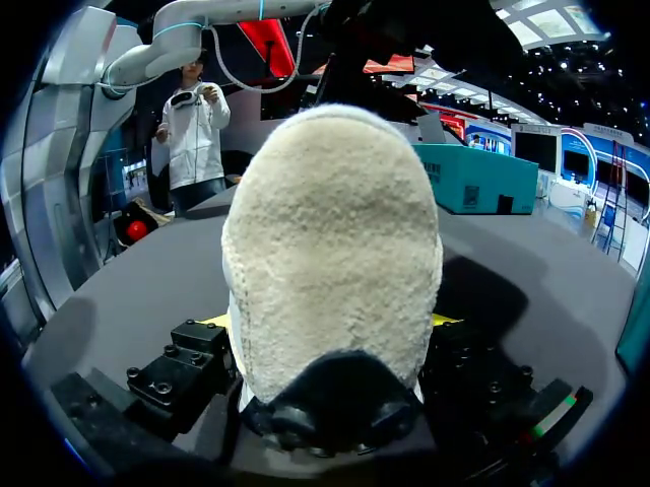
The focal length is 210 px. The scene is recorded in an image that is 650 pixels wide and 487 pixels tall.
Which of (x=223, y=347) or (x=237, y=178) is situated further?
(x=237, y=178)

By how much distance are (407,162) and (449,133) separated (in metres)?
3.097

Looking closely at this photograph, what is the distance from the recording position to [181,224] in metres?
0.360

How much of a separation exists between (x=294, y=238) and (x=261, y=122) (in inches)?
105.88

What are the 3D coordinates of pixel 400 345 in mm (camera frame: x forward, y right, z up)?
(58, 22, -35)

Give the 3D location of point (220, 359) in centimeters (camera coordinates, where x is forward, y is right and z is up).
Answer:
(6.7, -4.3, -5.0)

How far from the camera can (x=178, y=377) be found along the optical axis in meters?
0.044

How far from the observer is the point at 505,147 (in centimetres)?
430.6

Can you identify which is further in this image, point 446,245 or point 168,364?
point 446,245

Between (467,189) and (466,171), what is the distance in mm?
35

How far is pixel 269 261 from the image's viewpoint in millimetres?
57

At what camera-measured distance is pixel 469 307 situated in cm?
14.5

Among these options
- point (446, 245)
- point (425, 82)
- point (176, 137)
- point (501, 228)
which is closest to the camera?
point (446, 245)

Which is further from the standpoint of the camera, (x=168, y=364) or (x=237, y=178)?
(x=237, y=178)

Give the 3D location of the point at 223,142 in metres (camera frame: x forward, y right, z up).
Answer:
(2.281, -1.311, 1.133)

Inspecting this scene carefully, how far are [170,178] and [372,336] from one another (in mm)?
1520

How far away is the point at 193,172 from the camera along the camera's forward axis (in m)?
1.126

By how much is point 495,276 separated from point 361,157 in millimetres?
223

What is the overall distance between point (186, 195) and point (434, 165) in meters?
1.359

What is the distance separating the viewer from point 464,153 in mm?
334

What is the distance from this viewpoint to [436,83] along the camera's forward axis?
4234 mm

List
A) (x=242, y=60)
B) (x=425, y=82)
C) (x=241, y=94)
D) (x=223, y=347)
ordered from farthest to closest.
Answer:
(x=425, y=82), (x=242, y=60), (x=241, y=94), (x=223, y=347)

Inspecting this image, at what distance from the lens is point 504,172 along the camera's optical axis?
34.3 cm
